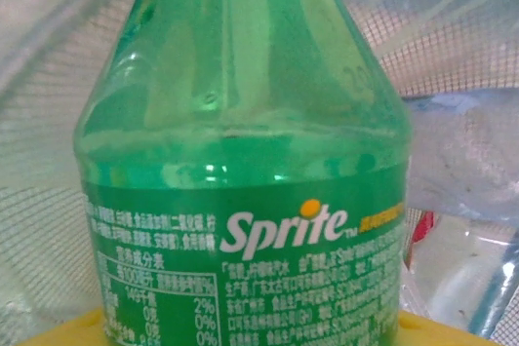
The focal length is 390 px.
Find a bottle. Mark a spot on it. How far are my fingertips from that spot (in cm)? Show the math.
Where the fingertips would meet: at (256, 327), depth ≈ 9.4 cm
Bottle: at (242, 135), depth ≈ 5.1 cm
Ahead = object depth - fingertip depth = 5.1 - 9.4 = -4.3 cm
Right of the fingertips ≈ -0.3 cm
Down from the fingertips ≈ -4.1 cm
Straight-line distance = sqrt(ahead^2 + right^2 + down^2) = sqrt((-4.3)^2 + (-0.3)^2 + (-4.1)^2) = 5.9 cm
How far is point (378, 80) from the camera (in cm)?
6.5
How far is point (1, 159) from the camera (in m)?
0.098
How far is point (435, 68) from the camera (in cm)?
17.0
